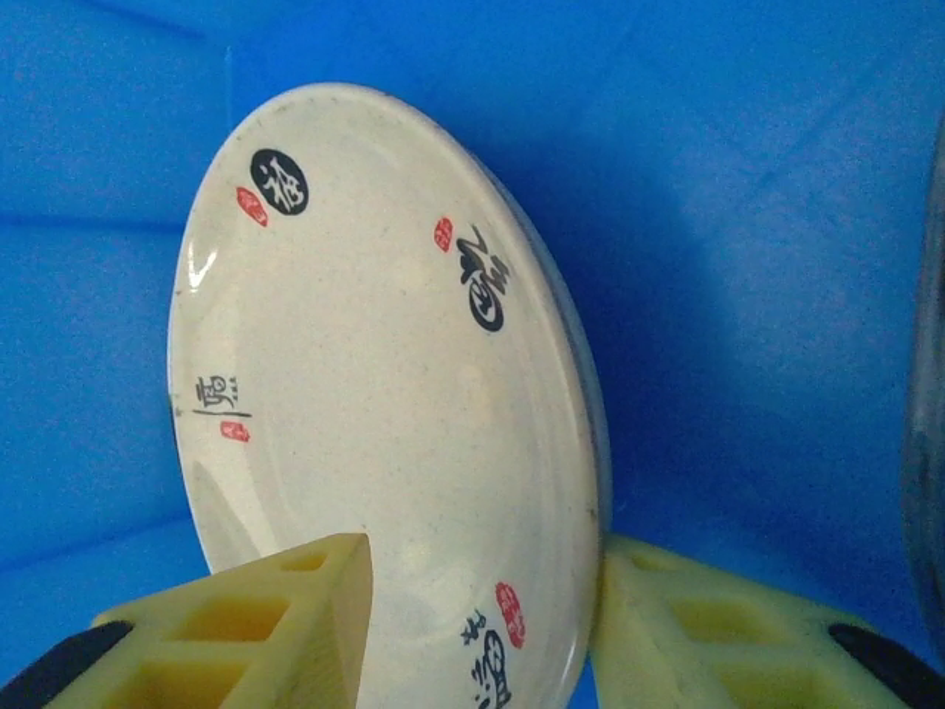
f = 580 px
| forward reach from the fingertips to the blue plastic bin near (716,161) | 25 mm |
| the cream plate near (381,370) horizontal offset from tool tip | left 22 mm |
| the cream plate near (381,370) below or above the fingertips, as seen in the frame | above |
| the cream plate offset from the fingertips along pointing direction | 47 mm |
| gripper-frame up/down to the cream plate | up 10 mm |
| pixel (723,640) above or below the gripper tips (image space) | below |
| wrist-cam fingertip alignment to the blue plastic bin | right 37 mm, then up 59 mm |
